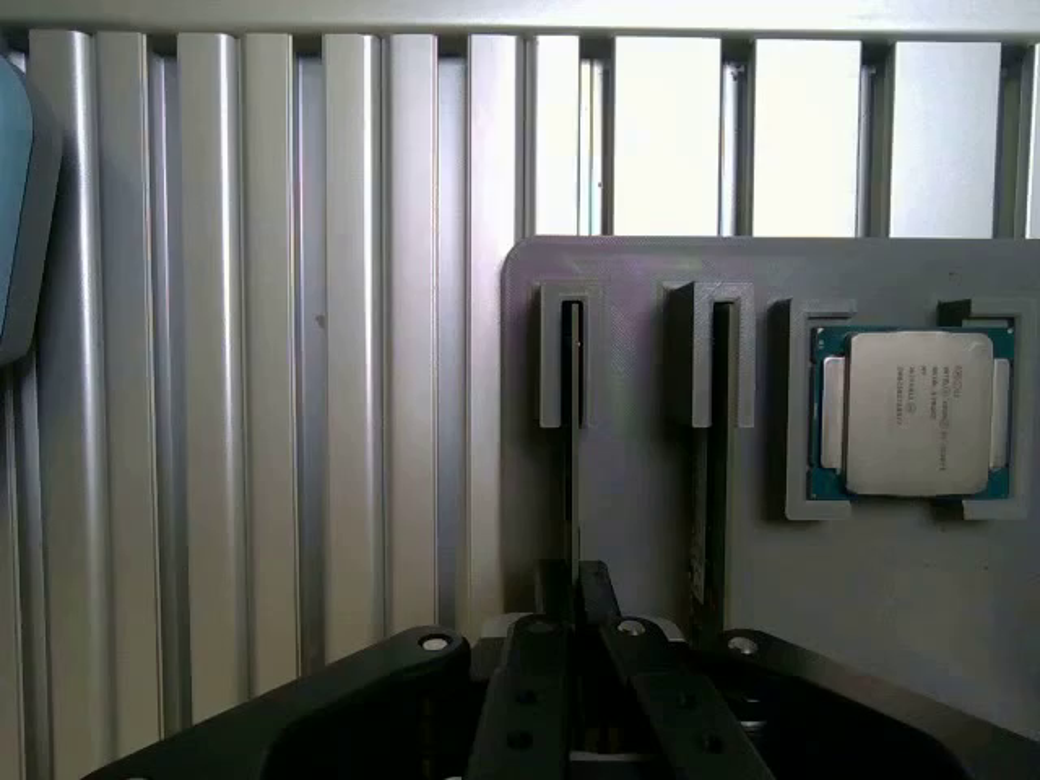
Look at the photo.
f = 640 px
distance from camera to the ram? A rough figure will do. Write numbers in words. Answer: One hundred fifty-three millimetres
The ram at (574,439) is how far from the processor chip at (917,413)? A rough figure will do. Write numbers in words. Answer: Eighty-eight millimetres
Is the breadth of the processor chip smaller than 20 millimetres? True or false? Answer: False
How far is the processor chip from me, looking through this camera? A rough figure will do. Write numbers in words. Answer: One hundred sixty-one millimetres
